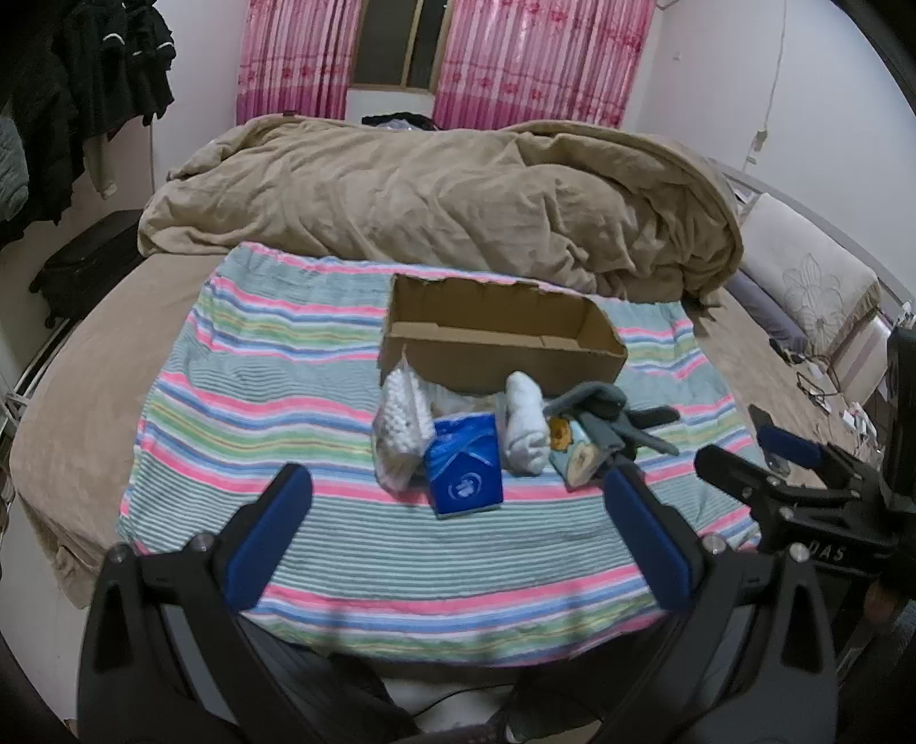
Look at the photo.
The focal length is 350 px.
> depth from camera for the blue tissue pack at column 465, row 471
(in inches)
10.1 in
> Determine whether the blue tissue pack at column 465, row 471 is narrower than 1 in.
no
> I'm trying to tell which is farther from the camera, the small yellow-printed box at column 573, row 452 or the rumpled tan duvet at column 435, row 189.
the rumpled tan duvet
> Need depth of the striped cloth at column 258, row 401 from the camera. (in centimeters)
30.9 cm
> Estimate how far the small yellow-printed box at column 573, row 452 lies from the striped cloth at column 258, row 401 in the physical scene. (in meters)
0.302 m
